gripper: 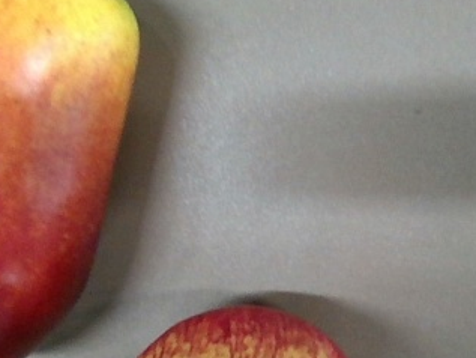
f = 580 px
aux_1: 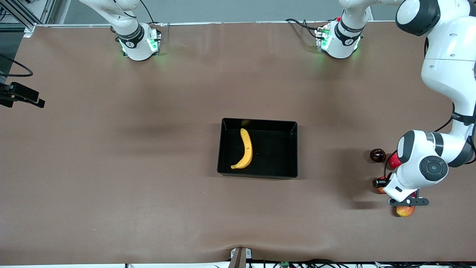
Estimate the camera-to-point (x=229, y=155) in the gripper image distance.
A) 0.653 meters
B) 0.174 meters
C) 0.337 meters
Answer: B
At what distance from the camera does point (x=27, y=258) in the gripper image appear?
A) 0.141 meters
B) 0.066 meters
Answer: A
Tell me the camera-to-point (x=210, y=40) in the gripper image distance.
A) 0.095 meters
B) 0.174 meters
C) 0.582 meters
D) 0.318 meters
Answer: B
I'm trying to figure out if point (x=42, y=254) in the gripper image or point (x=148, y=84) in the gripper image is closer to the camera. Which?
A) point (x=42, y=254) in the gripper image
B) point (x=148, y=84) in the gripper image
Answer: A
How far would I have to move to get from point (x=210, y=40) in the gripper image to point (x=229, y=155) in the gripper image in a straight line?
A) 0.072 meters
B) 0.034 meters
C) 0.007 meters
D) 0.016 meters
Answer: B
